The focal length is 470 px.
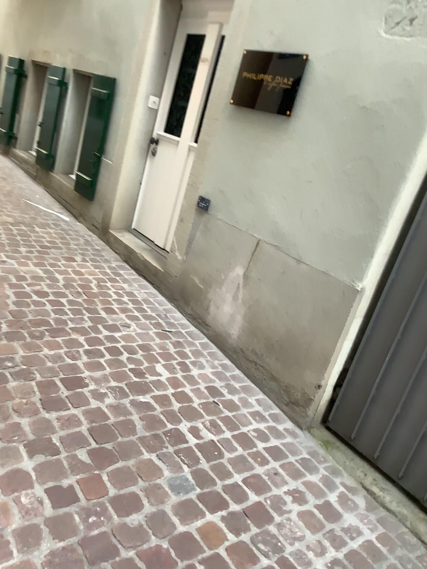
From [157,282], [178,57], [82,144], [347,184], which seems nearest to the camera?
[347,184]

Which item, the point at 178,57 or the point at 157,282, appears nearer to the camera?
the point at 157,282

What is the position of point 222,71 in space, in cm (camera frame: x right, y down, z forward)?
(6, -127, 288)

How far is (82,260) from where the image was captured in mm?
3494

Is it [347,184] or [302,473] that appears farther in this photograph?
[347,184]

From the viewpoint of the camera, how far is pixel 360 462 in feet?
7.11

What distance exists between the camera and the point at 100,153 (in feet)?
13.4

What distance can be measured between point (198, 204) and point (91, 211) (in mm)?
1550

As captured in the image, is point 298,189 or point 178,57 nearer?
point 298,189

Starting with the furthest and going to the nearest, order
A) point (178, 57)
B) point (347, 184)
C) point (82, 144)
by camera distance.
point (82, 144), point (178, 57), point (347, 184)

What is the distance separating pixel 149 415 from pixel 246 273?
1.01 m

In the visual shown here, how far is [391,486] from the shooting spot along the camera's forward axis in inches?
80.7

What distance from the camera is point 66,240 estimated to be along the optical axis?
380 centimetres

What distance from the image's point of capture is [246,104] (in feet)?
8.70

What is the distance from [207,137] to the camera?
9.56 ft

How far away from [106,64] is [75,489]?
363 centimetres

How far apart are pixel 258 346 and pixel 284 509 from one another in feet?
3.08

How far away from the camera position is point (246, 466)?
6.36 feet

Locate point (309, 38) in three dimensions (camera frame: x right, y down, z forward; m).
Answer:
(0.49, -1.22, 2.39)

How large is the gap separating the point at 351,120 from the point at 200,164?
3.45 ft

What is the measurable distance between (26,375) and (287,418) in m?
1.25

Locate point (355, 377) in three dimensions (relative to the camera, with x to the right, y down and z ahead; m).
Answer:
(0.68, 0.47, 2.25)

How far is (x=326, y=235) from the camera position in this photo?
2.27 m
